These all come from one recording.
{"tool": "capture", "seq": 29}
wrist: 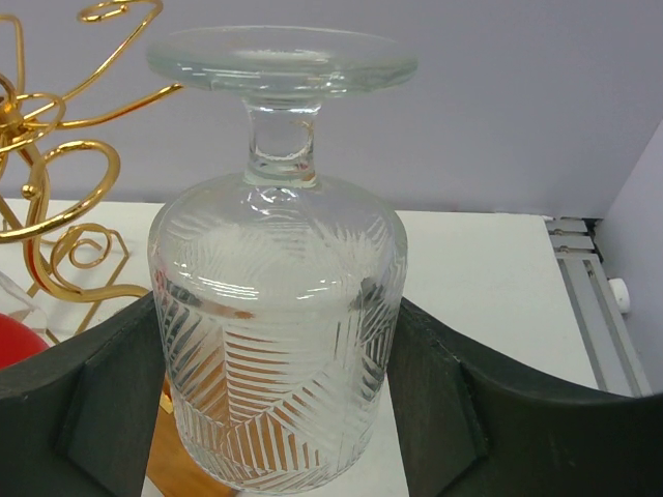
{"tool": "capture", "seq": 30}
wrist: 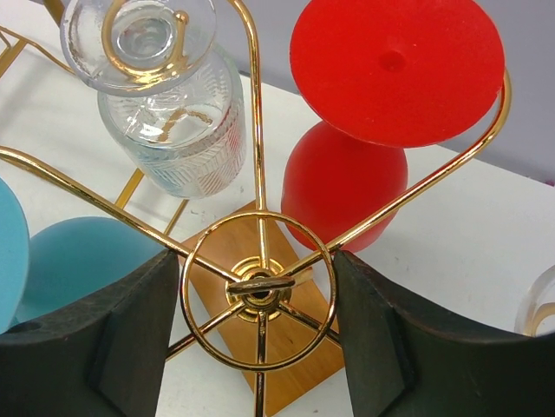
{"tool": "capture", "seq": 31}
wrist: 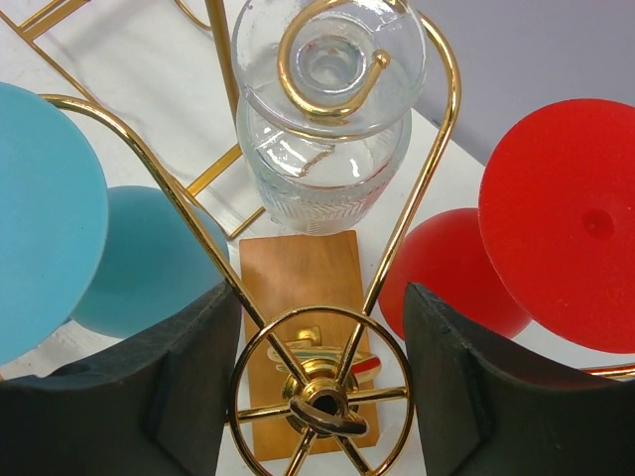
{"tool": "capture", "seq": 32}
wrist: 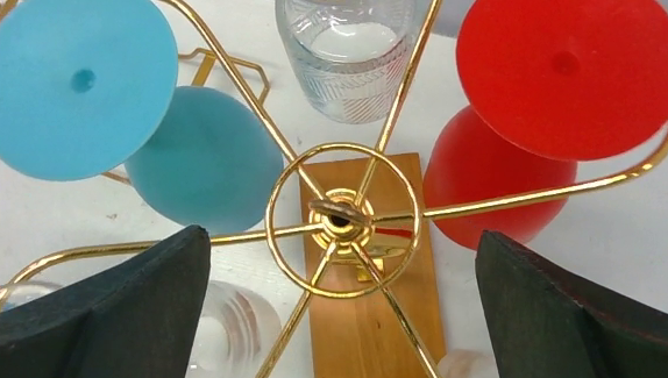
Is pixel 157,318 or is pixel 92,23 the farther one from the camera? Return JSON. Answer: {"answer": "pixel 92,23"}
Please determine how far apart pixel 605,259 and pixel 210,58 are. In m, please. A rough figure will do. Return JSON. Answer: {"answer_m": 0.44}
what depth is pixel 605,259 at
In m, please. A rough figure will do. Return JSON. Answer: {"answer_m": 0.48}
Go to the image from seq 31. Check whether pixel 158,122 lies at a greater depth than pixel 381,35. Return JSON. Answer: {"answer": true}
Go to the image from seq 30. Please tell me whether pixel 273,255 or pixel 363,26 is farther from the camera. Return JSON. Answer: {"answer": "pixel 273,255"}
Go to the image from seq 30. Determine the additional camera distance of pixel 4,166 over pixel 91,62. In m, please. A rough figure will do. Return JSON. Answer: {"answer_m": 0.34}
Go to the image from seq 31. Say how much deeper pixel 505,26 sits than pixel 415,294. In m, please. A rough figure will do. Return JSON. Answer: {"answer_m": 0.34}
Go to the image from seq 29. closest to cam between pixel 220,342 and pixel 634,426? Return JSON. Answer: {"answer": "pixel 634,426"}
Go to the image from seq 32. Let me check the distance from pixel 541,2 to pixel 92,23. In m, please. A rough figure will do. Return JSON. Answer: {"answer_m": 0.16}
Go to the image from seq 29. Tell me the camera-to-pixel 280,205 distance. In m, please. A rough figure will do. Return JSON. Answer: {"answer_m": 0.10}
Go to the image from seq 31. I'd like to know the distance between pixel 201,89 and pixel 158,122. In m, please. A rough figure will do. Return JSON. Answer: {"answer_m": 0.06}
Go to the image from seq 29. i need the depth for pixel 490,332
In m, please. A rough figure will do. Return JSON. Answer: {"answer_m": 0.49}
